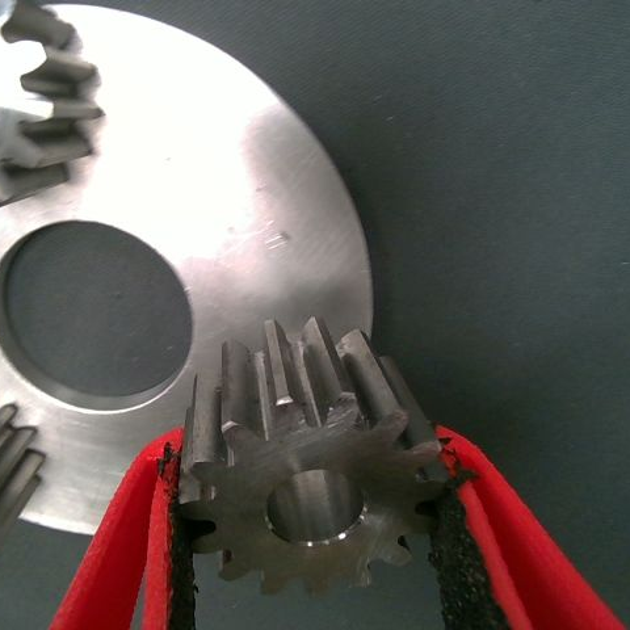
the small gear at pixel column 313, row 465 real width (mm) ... 39
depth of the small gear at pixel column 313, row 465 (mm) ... 75
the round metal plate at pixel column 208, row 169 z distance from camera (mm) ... 115
